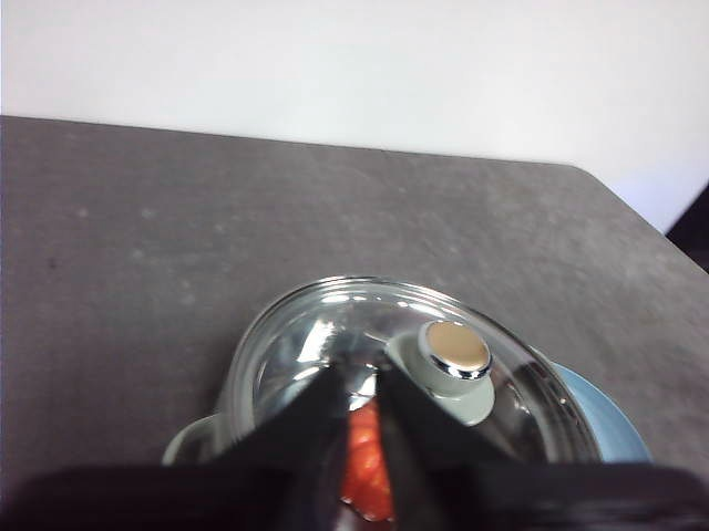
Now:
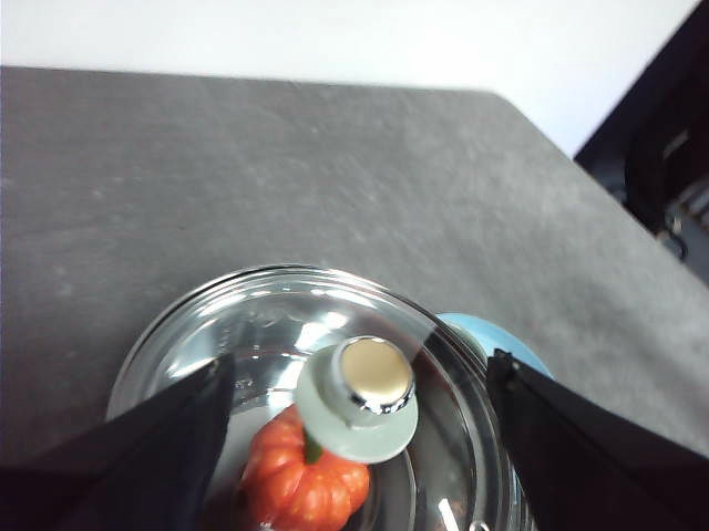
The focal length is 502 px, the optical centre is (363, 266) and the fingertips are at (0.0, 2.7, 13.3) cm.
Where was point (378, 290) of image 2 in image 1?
[457, 306]
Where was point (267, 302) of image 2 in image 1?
[359, 311]
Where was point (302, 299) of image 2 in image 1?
[389, 313]
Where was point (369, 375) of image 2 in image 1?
[451, 348]
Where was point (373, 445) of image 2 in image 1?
[453, 411]
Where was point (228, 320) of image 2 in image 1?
[327, 319]
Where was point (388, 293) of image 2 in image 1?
[466, 309]
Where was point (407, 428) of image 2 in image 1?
[484, 402]
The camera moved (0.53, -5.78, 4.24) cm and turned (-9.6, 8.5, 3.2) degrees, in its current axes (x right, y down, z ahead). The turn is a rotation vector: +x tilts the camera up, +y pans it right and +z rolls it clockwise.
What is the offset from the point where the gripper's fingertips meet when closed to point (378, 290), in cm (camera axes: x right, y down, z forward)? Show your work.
Same point in image 1: (457, 306)
Lens distortion: small
Corrected for the turn = (457, 306) rotated by (9.6, -8.5, -3.2) degrees = (381, 218)
Shift in y = 218 - 290 = -72 px
Pixels from centre = 218 - 266 = -48 px
Depth = (focal length × move down - pixels from centre × move ahead) / shift = (502 × (-5.78) - (-48) × 4.24) / (-72) = (-2901.56 - (-203.52)) / (-72) = -2698.04 / (-72) = 37.5 cm
Right of the camera = (x - centre x) × depth / focal length = (378 - 363) × 37.5 / 502 = 1.1 cm
Down from the camera = (y - centre y) × depth / focal length = (290 - 266) × 37.5 / 502 = 1.8 cm
Offset = (right, down, depth) - fingertips = (1.1, 1.8, 37.5) - (0.0, 2.7, 13.3) = (1.1, -0.9, 24.2) cm
If I closed now, would that point be between the fingertips? no
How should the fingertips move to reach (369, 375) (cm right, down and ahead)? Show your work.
Same point in image 1: (451, 348)
Lens distortion: small
Corrected for the turn = (451, 348) rotated by (9.6, -8.5, -3.2) degrees = (377, 260)
Shift in y = 260 - 375 = -115 px
Pixels from centre = 260 - 266 = -6 px
Depth = (focal length × move down - pixels from centre × move ahead) / shift = (502 × (-5.78) - (-6) × 4.24) / (-115) = (-2901.56 - (-25.44)) / (-115) = -2876.12 / (-115) = 25.0 cm
Right of the camera = (x - centre x) × depth / focal length = (369 - 363) × 25.0 / 502 = 0.3 cm
Down from the camera = (y - centre y) × depth / focal length = (375 - 266) × 25.0 / 502 = 5.4 cm
Offset = (right, down, depth) - fingertips = (0.3, 5.4, 25.0) - (0.0, 2.7, 13.3) = (0.3, 2.7, 11.7) cm
If I closed now, would that point be between the fingertips? no
